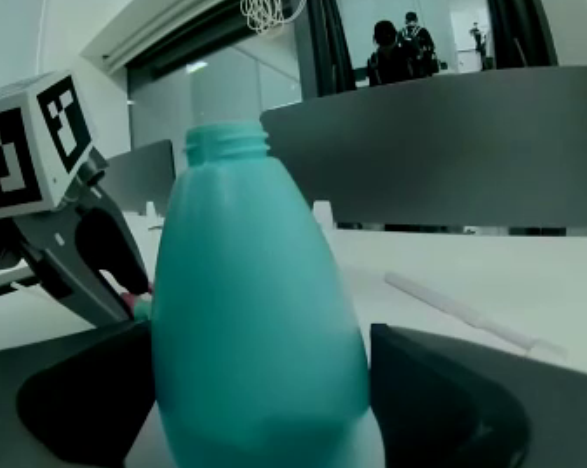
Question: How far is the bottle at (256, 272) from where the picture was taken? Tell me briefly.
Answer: The bottle at (256, 272) appears at a camera distance of 2.5in.

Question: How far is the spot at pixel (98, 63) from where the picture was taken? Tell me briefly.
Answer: The spot at pixel (98, 63) appears at a camera distance of 47.0in.

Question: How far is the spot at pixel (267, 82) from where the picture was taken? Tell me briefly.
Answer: The spot at pixel (267, 82) appears at a camera distance of 46.9in.

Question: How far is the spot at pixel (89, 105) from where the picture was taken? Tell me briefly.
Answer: The spot at pixel (89, 105) appears at a camera distance of 48.7in.

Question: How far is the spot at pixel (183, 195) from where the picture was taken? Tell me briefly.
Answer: The spot at pixel (183, 195) appears at a camera distance of 2.8in.

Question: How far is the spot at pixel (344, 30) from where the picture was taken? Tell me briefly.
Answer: The spot at pixel (344, 30) appears at a camera distance of 37.5in.

